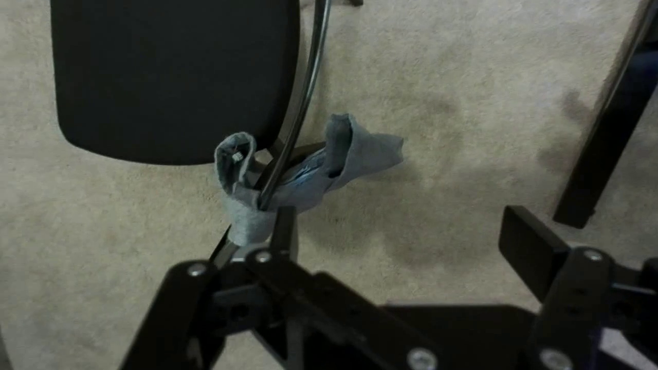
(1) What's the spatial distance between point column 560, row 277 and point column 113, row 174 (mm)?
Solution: 1433
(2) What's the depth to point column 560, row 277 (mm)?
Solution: 97
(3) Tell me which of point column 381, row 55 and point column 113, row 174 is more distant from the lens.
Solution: point column 113, row 174
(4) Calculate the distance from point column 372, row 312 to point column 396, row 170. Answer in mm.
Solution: 1029
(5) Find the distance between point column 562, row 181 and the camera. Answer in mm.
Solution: 1011
